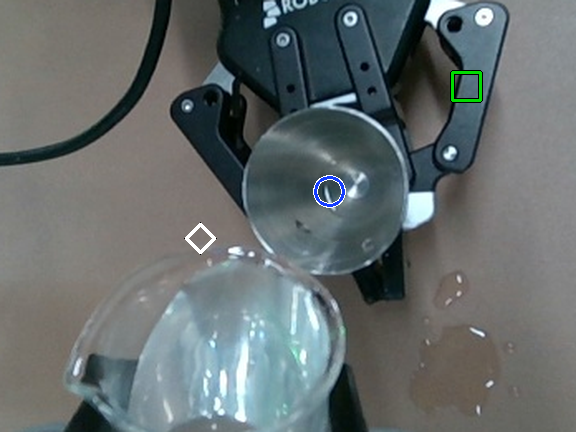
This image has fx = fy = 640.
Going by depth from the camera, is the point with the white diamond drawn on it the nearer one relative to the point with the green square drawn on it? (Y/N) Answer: N
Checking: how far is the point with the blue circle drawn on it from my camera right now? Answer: 0.186 meters
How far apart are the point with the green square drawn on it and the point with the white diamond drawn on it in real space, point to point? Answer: 0.168 meters
